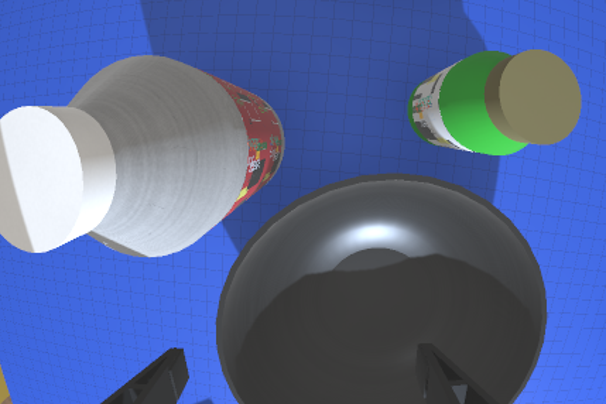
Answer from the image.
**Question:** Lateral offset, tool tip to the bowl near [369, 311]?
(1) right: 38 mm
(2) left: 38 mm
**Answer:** (1)

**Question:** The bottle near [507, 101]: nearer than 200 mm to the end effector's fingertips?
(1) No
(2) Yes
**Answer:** (2)

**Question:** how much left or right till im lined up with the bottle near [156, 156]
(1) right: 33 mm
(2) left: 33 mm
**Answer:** (2)

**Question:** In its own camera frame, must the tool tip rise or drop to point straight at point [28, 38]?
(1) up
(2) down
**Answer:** (1)

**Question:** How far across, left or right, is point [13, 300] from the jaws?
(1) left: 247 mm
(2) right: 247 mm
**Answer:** (1)

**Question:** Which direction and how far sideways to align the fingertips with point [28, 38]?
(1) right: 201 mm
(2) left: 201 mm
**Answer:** (2)

